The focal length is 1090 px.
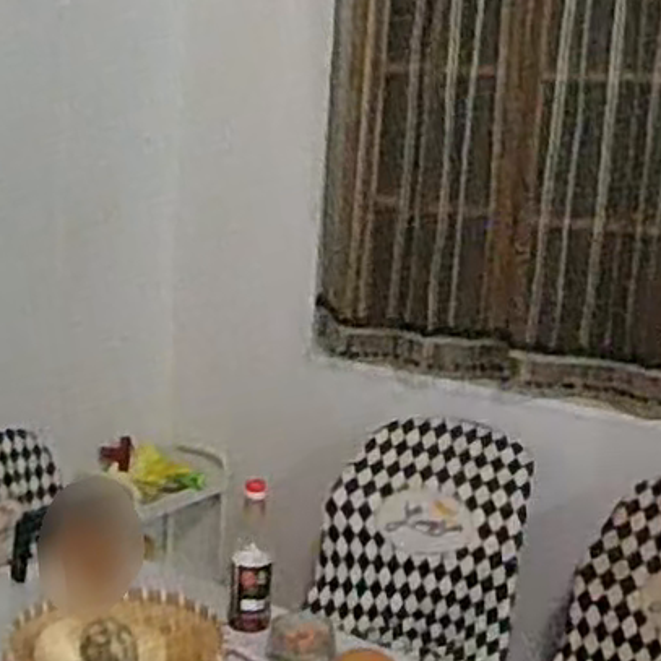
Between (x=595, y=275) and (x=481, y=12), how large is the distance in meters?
0.599

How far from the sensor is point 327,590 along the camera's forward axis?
2290 millimetres

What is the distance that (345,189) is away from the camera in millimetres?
2448

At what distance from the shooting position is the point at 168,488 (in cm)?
259.0

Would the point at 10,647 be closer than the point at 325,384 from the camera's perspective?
Yes

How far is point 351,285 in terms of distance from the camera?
249.2cm

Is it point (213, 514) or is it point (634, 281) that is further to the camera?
point (213, 514)

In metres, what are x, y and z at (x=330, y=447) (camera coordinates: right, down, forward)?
(0.000, 0.271, 2.542)

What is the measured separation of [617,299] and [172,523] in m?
1.155

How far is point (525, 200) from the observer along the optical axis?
227.4cm

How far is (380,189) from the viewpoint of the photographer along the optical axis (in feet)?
7.987

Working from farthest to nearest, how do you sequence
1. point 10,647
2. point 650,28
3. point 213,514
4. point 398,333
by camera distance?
point 213,514 → point 398,333 → point 650,28 → point 10,647

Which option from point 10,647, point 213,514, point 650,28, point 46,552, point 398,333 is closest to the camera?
point 10,647

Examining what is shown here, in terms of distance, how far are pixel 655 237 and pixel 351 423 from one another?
2.635ft

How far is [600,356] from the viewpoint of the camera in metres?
2.246

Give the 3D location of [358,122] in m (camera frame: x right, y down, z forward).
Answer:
(0.062, -0.464, 2.432)

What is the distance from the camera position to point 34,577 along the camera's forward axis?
1.732 metres

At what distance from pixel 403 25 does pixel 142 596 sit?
1384 mm

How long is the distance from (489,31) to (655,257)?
1.900ft

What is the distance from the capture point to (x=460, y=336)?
2.369 m

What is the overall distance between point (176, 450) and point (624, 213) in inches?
46.74

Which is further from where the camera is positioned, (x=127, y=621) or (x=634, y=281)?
(x=634, y=281)

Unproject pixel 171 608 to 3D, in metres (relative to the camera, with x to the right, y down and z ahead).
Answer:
(-0.228, 0.398, 1.569)
